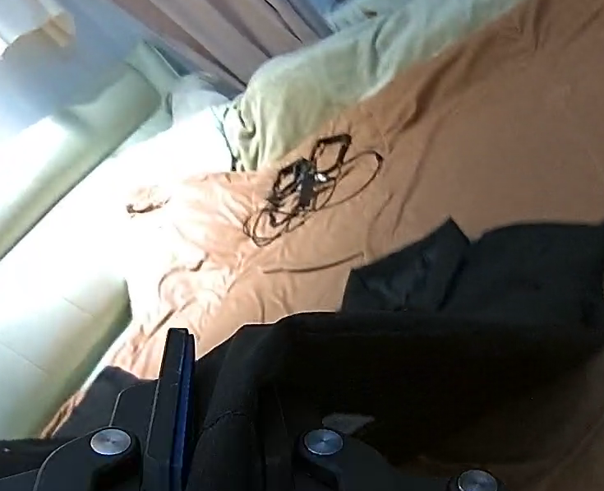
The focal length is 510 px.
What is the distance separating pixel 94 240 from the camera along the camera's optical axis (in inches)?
57.80

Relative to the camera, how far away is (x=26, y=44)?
5.625ft

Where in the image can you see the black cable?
(307, 187)

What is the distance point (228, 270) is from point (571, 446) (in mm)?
937

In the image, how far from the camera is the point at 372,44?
4.421ft

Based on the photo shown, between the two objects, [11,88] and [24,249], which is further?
[11,88]

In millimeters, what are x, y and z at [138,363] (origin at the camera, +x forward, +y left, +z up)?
(1094, 364, -272)

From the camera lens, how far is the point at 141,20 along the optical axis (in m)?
1.946

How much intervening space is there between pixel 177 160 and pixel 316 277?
2.863ft

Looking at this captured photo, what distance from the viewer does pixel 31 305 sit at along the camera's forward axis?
1245 millimetres

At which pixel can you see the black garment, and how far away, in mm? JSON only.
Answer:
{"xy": [492, 298], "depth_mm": 497}

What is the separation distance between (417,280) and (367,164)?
19.79 inches

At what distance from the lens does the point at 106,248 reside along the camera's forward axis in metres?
1.474

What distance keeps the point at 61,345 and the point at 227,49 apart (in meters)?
1.331

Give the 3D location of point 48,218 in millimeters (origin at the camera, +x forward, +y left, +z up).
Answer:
(1450, 791, 80)

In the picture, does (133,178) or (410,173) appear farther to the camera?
(133,178)

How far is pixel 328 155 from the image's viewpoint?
121.9 centimetres

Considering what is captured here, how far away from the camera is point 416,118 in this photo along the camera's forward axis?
104.0 centimetres

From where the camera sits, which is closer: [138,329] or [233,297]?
[233,297]
